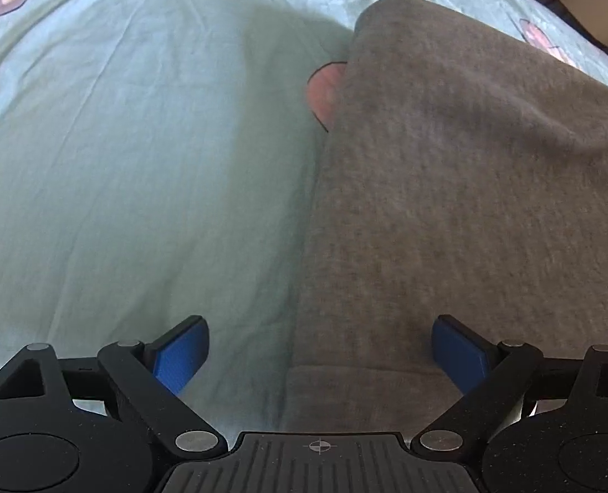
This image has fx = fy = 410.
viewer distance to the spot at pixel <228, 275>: 179 millimeters.
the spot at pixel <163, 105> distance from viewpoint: 200 millimeters.
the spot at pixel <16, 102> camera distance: 173 millimeters.
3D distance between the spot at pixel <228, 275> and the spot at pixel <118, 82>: 123 millimeters.
